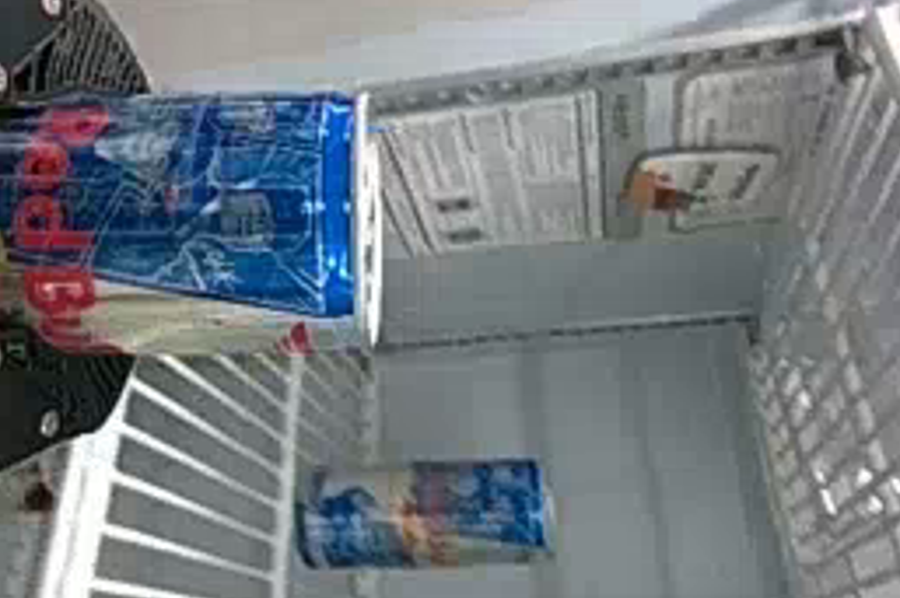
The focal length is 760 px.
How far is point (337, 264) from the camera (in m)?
0.14
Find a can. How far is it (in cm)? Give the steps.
Location: (421, 515)
Edge pixels: (298, 520), (550, 510)
Size in the image = √((550 − 298)² + (520 − 510)²) = 252 px
Physical size ≈ 13.0 cm
Depth = focal length × physical size / size in the image = 760 × 13.0 / 252 = 39.2 cm
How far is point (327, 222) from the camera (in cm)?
13.6
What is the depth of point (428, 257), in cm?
47.5
